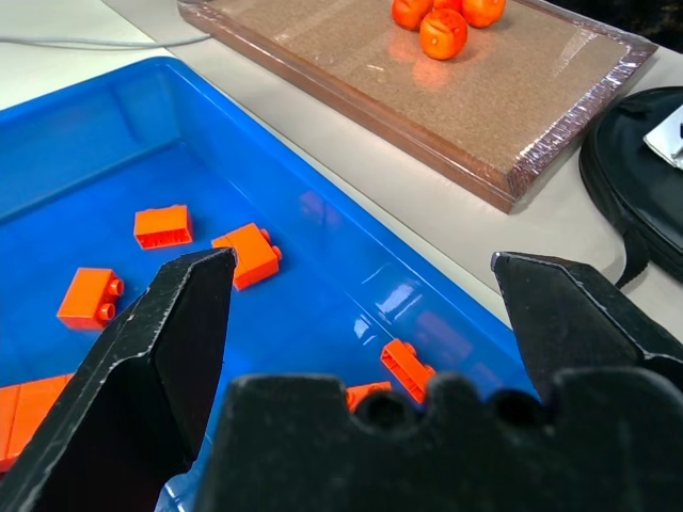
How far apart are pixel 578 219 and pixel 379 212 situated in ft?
0.448

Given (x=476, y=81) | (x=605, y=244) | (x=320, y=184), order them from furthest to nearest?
(x=476, y=81)
(x=605, y=244)
(x=320, y=184)

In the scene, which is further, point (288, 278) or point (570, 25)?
point (570, 25)

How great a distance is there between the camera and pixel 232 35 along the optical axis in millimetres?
387

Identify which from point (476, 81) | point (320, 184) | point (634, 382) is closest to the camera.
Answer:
point (634, 382)

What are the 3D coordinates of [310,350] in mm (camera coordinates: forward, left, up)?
(216, 13, -49)

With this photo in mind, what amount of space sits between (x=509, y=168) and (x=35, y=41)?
0.436 m

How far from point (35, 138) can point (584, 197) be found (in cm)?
35.6

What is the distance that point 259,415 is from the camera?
0.046 metres

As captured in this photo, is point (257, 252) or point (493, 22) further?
point (493, 22)

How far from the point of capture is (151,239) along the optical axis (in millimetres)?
244

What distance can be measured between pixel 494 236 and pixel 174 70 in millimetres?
227

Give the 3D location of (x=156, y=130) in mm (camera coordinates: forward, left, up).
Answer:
(289, 124, 86)

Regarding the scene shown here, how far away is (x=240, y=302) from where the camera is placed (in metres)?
0.231

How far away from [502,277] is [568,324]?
2.5 centimetres

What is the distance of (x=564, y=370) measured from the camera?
0.239ft

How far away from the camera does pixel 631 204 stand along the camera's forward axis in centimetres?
26.3

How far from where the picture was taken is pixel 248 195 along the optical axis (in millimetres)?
271

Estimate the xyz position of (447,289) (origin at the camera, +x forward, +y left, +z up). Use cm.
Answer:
(17.5, -4.6, -1.4)

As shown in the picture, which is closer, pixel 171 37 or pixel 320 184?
pixel 320 184

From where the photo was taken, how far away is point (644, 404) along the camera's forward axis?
0.046m

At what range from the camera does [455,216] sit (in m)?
0.283

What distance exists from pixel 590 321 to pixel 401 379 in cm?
14.4
